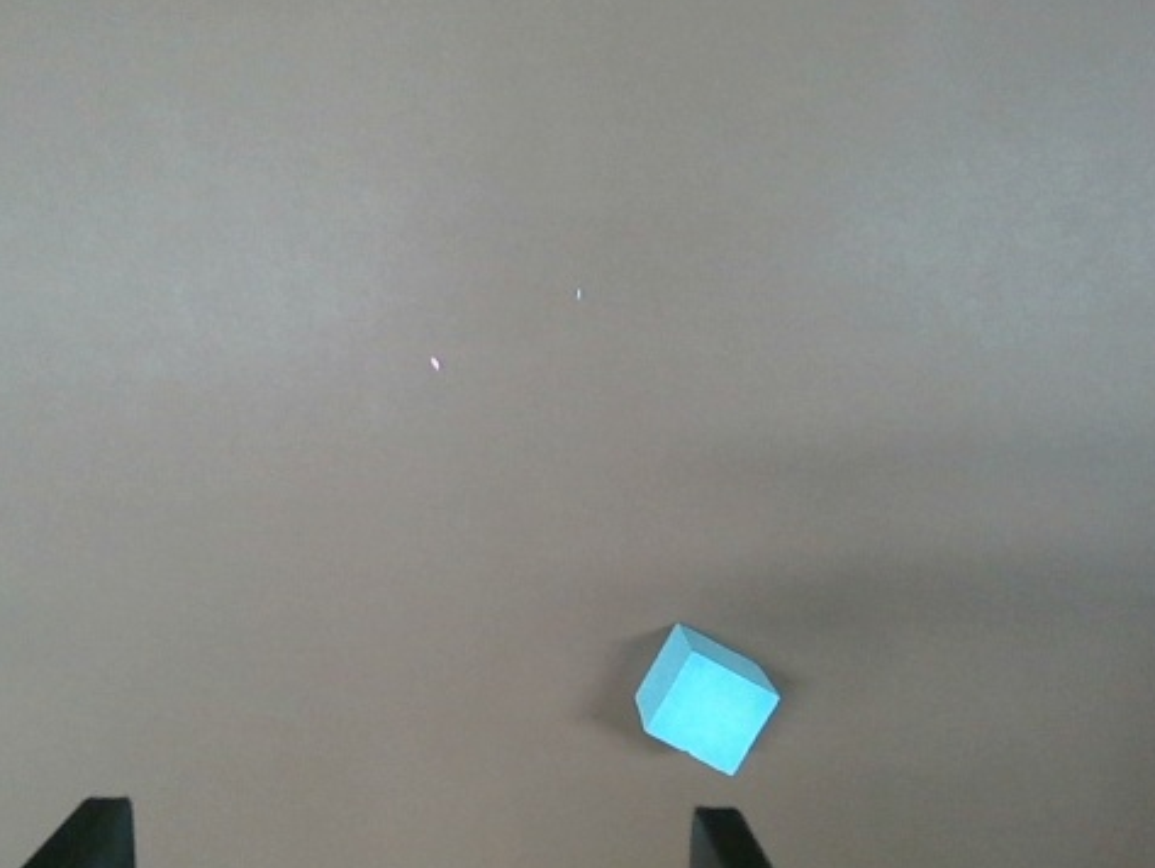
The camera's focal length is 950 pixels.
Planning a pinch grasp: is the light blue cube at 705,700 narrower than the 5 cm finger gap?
nope

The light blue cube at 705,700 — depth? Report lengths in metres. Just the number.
0.578

